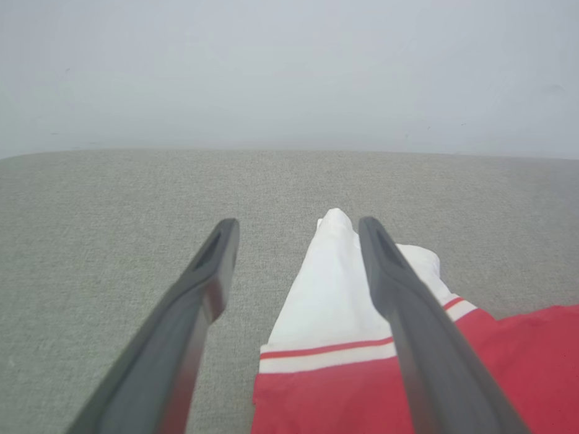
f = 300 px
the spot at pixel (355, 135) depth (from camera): 0.564 m
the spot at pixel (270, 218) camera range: 0.301 m
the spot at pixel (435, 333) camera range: 0.063 m
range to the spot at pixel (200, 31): 0.433 m
